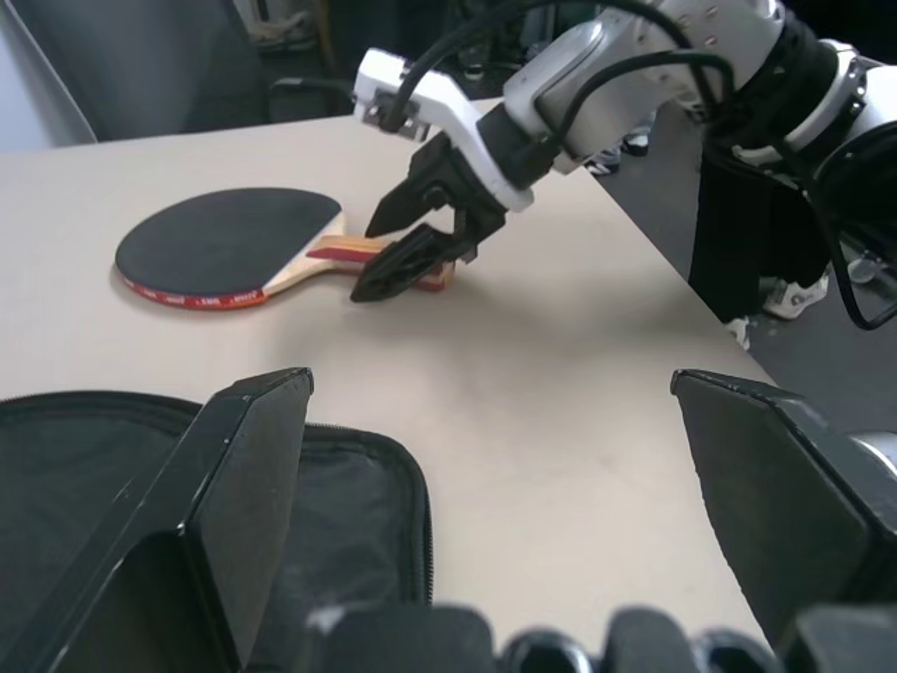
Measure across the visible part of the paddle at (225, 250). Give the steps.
Real size ≈ 16.0 cm
Edges: (119, 270), (345, 228)
Size in pixels = sqrt((345 - 119)^2 + (270 - 228)^2) = 230 px
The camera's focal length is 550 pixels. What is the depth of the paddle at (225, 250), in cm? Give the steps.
Depth = focal length * real size / size in pixels = 550 * 16.0 / 230 = 38.3 cm
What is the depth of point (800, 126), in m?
0.284
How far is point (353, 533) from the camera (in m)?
0.232
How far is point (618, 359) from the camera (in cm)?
31.5
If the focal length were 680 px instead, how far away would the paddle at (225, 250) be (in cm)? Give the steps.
Depth = focal length * real size / size in pixels = 680 * 16.0 / 230 = 47.3 cm
